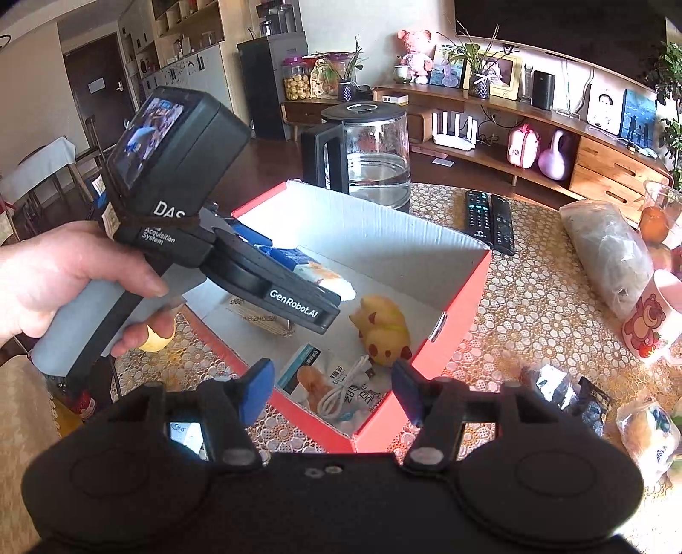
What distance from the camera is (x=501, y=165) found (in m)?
1.390

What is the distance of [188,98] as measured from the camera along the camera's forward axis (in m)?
0.107

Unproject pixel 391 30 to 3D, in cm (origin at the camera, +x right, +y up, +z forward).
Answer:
(36.3, 166.5, 149.3)

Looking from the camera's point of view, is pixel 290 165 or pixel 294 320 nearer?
pixel 294 320

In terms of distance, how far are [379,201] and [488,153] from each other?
1.420 meters

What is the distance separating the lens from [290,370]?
30.0 centimetres

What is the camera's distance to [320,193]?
381 mm

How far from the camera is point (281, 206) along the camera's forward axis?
419 millimetres

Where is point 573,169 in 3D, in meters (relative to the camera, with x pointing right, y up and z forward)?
(1.119, 0.569, 1.095)

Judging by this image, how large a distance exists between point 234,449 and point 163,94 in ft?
0.543

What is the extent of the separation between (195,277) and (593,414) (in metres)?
0.351

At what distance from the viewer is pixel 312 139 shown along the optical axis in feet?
1.194

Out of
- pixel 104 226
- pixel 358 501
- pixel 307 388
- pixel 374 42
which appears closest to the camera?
pixel 358 501

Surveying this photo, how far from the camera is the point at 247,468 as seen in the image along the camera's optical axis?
53 mm

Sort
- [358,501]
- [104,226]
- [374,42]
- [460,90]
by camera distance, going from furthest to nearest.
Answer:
[374,42], [460,90], [104,226], [358,501]

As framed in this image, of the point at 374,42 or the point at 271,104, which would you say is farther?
the point at 271,104

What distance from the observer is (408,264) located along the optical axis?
1.152 feet

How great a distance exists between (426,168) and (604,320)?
1.623 metres

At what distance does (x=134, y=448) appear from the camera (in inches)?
2.02

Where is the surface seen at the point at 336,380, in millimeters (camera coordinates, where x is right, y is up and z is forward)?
(1, -86, 298)

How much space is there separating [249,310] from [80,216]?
2869 mm

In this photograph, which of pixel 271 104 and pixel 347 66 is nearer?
pixel 347 66

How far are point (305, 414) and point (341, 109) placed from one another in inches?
16.41
